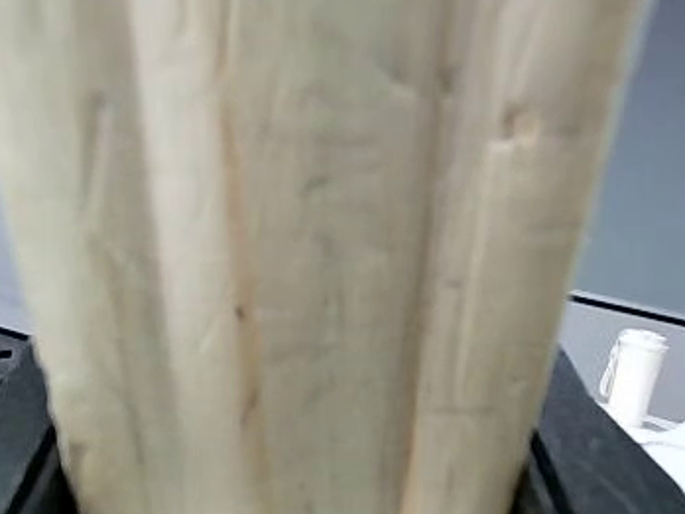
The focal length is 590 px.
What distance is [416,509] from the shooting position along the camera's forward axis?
61 millimetres

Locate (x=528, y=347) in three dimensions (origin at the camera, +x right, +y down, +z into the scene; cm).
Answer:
(1.7, 0.8, 5.6)

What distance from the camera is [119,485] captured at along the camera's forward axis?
0.059 meters

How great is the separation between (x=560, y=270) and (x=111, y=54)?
0.133 feet

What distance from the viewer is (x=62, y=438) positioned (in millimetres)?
59

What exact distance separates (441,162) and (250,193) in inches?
0.61

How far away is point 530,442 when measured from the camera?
65 millimetres

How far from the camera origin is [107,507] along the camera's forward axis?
0.060 metres

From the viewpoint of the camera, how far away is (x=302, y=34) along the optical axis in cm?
4.3

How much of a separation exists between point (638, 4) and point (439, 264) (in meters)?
0.024

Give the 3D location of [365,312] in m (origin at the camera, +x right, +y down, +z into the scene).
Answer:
(0.002, 0.005, 0.053)

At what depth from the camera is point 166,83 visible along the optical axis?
0.044 meters

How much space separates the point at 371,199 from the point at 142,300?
22 millimetres

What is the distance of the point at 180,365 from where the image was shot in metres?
0.054

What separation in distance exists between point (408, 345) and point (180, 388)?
0.022 m

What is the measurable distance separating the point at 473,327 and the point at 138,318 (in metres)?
0.030

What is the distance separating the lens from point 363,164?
4.7 cm

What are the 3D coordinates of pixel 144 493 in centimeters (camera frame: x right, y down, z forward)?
(-2.0, 2.4, 6.0)
